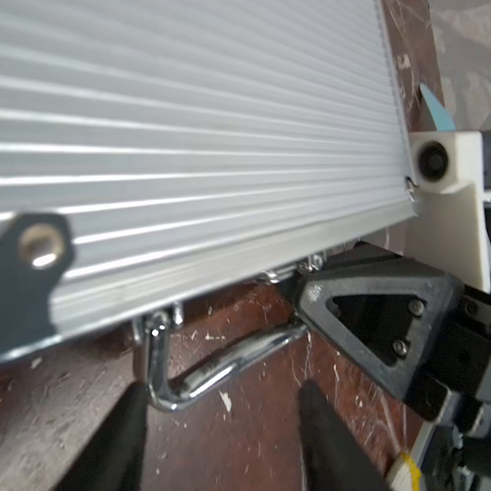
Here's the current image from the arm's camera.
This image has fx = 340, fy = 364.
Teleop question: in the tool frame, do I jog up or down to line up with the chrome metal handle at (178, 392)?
down
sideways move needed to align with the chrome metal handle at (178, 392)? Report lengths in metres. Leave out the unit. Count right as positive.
-0.019
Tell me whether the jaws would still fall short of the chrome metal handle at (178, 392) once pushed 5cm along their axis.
no
